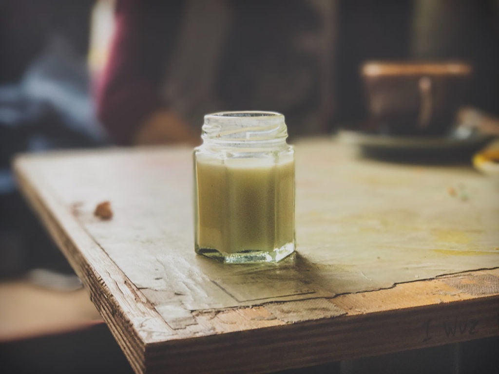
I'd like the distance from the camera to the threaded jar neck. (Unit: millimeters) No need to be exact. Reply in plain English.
Looks like 407 mm.

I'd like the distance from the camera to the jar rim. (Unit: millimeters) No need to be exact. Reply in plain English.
Looks like 419 mm.

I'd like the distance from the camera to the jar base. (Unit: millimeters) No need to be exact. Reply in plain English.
Looks like 407 mm.

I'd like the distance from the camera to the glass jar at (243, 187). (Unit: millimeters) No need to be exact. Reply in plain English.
Looks like 404 mm.

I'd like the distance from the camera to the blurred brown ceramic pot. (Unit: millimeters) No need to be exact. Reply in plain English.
Looks like 713 mm.

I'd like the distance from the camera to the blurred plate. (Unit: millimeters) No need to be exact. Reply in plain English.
Looks like 692 mm.

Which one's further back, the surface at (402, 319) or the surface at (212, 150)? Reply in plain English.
The surface at (212, 150), I'd say.

